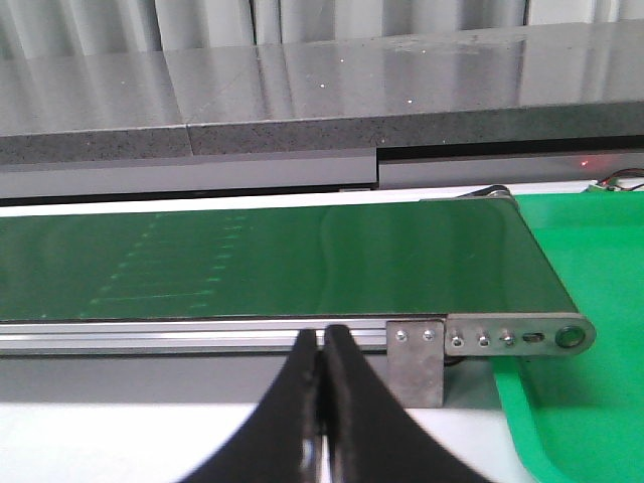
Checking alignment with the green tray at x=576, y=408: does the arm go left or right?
Right.
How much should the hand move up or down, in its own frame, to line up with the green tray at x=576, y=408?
Down 137 mm.
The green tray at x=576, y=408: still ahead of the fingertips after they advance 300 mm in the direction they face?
No.
